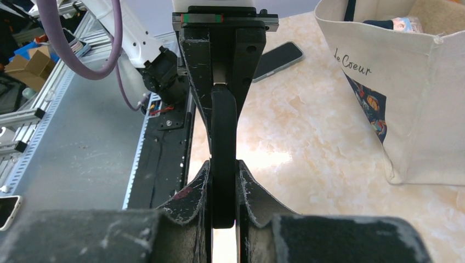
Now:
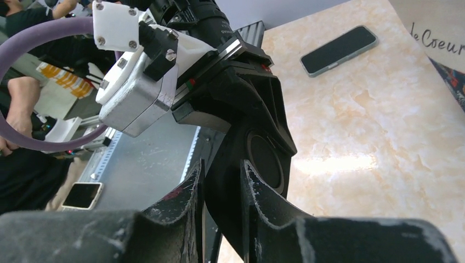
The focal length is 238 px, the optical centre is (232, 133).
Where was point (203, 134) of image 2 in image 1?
[149, 135]
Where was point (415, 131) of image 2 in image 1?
[335, 129]
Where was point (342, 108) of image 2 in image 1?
[280, 110]
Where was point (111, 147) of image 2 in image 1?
[28, 153]
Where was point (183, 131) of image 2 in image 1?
[125, 132]
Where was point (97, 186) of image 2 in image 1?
[13, 199]
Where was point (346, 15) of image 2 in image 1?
[277, 31]
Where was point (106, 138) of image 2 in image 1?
[20, 143]
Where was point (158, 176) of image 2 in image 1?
[99, 181]
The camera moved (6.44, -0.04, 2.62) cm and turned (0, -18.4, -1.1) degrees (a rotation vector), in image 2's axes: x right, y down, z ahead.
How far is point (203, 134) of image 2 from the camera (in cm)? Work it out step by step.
Same point in image 1: (149, 135)
Lens distortion: small
Without the rotation = (149, 135) rotated by (0, 18.4, 1.1) degrees = (229, 134)
Parallax in x = 229 − 203 = 26 px
Pixels from centre = 229 − 232 = -3 px
Depth = (focal length × move right − pixels from centre × move ahead) ÷ parallax = (238 × 6.44 − (-3) × 2.62) ÷ 26 = (1532.72 − (-7.86)) ÷ 26 = 1540.58 ÷ 26 = 59.3 cm
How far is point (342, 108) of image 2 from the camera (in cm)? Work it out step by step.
Same point in image 1: (280, 110)
Lens distortion: small
Without the rotation = (280, 110) rotated by (0, 18.4, 1.1) degrees = (369, 109)
Parallax in x = 369 − 342 = 27 px
Pixels from centre = 369 − 232 = 137 px
Depth = (focal length × move right − pixels from centre × move ahead) ÷ parallax = (238 × 6.44 − 137 × 2.62) ÷ 27 = (1532.72 − 358.94) ÷ 27 = 1173.78 ÷ 27 = 43.5 cm
